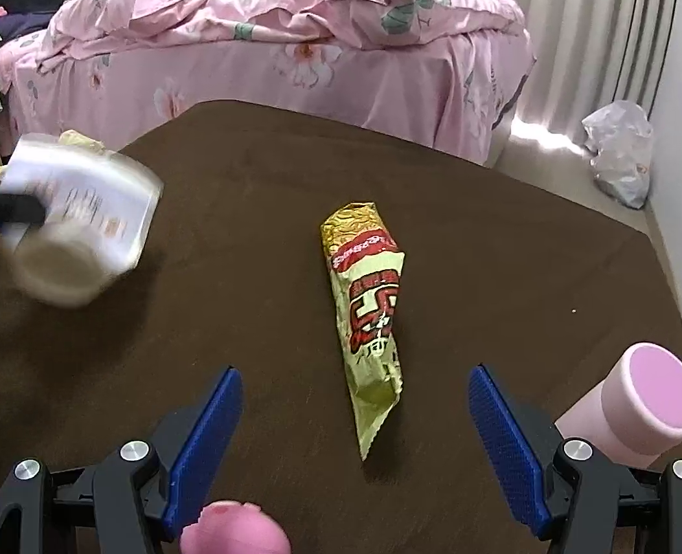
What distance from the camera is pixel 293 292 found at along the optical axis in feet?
0.754

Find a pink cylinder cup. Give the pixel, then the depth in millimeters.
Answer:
(645, 411), 112 millimeters

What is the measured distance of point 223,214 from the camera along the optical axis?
0.908ft

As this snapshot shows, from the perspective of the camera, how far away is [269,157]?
1.141ft

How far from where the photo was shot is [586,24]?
1.442 meters

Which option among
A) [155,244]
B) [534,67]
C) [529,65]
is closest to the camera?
[155,244]

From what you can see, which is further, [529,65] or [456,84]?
[529,65]

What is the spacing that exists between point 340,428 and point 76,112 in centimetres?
109.8

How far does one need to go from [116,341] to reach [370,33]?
423 mm

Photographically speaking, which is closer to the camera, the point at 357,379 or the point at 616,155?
the point at 357,379

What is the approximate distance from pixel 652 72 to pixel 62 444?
7.783ft

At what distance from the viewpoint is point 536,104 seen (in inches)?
72.79

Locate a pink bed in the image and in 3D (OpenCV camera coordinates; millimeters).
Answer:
(276, 28), at (-93, -345, 476)

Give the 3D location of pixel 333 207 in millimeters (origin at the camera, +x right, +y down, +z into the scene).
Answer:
(-5, -52, 299)

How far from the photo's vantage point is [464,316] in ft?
0.760

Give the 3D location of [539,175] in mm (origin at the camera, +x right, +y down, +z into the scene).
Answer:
(852, -437, 1531)

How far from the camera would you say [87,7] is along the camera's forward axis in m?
0.632

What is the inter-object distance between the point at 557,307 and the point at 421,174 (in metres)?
0.178

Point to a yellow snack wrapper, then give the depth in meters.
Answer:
[366,307], 0.173 meters

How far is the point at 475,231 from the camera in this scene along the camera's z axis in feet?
0.987

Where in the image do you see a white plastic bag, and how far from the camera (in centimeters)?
(620, 151), 130.8 centimeters
